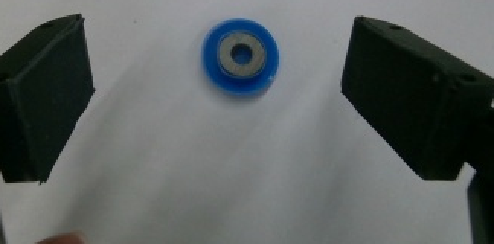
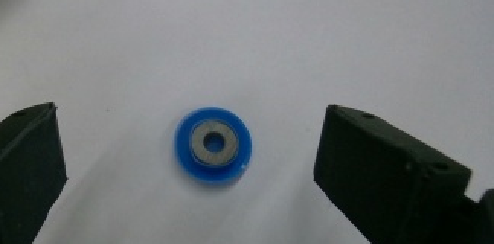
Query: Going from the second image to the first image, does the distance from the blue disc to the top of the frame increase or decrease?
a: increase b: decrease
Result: b
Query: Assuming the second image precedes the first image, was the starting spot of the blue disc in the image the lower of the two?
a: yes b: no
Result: a
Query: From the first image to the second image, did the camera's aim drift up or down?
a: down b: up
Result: b
